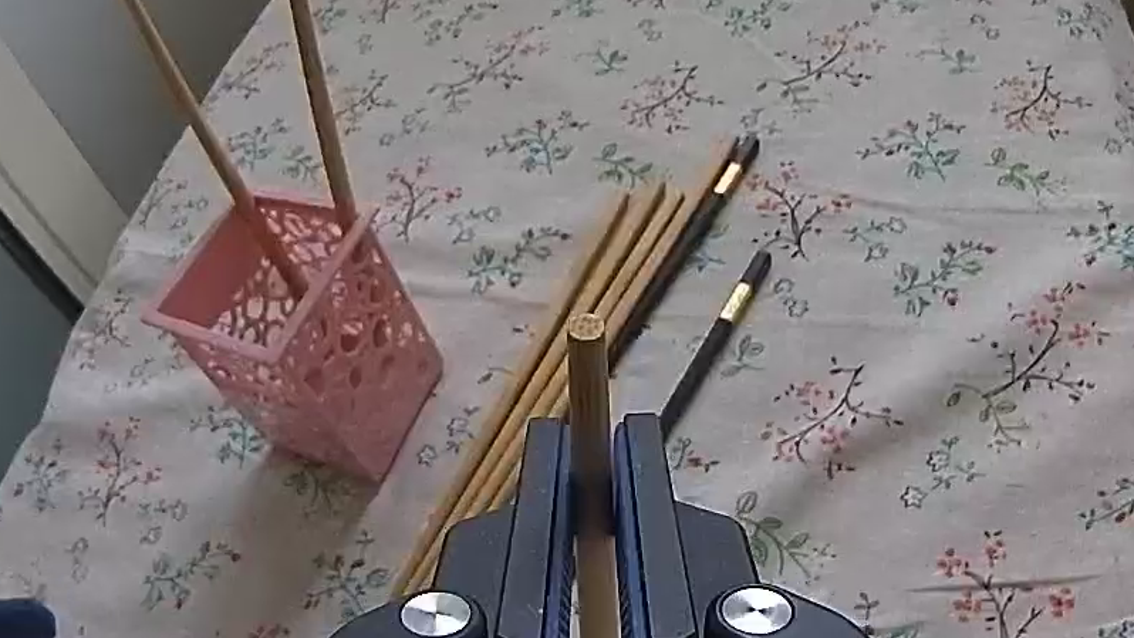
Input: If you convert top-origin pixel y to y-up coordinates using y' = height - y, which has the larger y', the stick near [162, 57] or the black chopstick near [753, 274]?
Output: the stick
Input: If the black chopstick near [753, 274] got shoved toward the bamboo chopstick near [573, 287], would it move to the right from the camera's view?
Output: no
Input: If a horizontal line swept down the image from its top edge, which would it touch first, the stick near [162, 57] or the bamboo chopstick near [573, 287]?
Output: the stick
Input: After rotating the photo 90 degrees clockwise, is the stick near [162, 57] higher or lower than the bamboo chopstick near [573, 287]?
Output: higher
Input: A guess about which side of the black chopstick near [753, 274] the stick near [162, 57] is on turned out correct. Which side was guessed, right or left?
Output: left
